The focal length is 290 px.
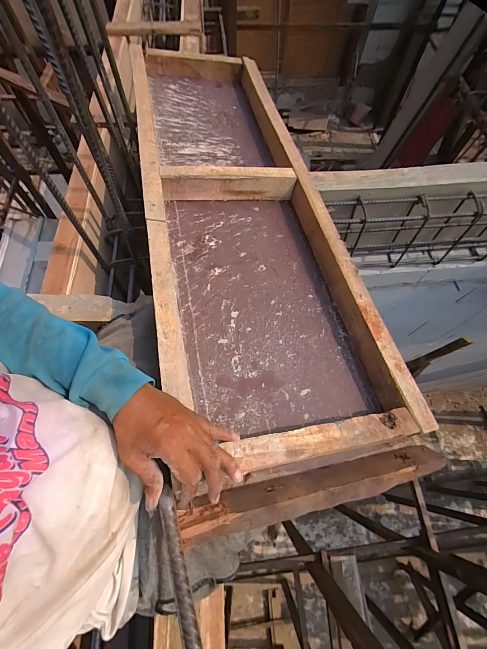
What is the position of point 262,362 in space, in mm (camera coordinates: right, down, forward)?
(31, 62, 475)

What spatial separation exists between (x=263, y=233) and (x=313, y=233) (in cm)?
10.7

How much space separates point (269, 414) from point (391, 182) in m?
0.745

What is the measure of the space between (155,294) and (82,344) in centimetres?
14.1

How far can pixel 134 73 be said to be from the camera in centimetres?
77.6

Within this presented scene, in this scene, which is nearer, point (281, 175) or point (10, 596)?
point (10, 596)

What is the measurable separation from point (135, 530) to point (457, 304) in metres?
1.505

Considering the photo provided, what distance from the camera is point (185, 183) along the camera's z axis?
610mm

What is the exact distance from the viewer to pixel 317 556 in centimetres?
167.0

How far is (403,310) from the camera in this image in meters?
1.306

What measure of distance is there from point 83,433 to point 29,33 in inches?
35.30

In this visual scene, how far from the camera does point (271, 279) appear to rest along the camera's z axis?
1.845ft

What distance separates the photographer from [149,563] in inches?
13.65

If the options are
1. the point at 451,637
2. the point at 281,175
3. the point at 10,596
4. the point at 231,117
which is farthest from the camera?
the point at 451,637

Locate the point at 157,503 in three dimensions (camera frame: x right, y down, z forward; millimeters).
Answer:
(-91, 190, 305)

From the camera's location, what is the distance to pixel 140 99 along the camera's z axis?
2.350 ft

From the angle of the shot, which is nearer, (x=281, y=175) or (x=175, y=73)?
(x=281, y=175)

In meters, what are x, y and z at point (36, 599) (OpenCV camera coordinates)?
(-0.182, 0.242, 0.253)

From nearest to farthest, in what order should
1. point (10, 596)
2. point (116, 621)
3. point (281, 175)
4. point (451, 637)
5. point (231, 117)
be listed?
point (10, 596), point (116, 621), point (281, 175), point (231, 117), point (451, 637)

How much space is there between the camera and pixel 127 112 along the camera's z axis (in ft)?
2.406

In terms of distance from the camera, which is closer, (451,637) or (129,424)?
(129,424)

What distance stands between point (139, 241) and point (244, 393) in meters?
0.530

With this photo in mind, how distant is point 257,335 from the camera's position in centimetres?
49.9
